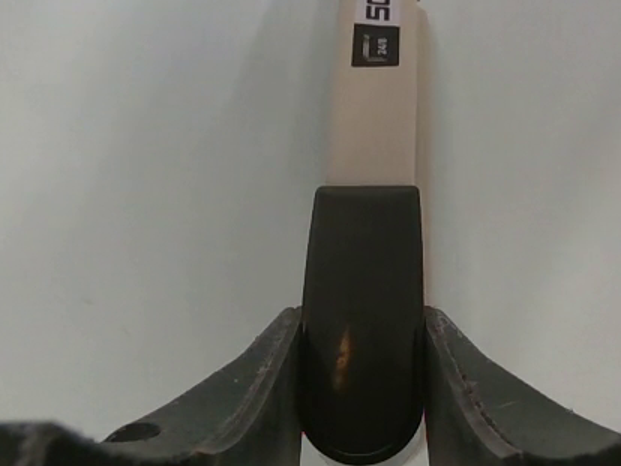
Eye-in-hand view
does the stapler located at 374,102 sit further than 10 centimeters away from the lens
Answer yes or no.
Yes

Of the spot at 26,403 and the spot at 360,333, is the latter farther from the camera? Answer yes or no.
No

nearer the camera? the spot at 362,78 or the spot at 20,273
The spot at 362,78

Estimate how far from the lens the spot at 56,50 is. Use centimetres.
21.5 centimeters

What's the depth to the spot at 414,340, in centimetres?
12.7 centimeters

